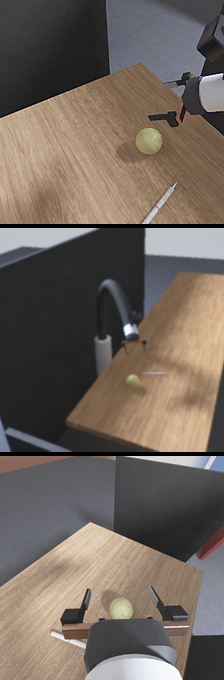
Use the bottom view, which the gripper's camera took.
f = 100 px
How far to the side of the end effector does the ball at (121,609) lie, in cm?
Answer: right: 1.2
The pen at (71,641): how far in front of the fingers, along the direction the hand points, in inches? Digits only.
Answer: 1.4
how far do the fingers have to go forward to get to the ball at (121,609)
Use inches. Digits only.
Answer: 2.4
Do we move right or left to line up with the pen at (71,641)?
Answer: left
